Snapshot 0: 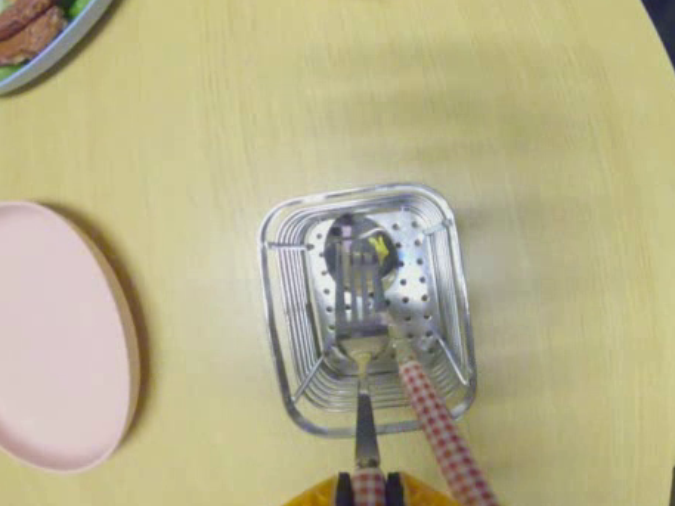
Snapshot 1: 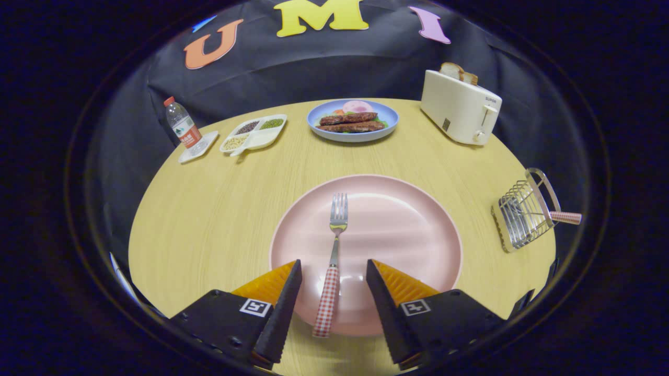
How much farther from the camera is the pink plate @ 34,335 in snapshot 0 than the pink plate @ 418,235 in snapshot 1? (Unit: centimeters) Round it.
12 cm
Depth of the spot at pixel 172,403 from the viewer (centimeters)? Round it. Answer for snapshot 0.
29 cm
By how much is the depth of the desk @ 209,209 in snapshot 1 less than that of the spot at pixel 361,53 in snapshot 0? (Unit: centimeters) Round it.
6 cm
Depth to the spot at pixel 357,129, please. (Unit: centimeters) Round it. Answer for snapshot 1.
29 cm
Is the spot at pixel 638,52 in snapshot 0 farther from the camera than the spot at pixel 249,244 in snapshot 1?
Yes
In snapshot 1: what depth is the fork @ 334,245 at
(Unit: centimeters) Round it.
17 cm
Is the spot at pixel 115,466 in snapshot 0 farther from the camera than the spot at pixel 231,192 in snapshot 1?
Yes
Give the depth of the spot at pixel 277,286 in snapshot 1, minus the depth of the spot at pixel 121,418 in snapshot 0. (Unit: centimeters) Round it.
-18 cm
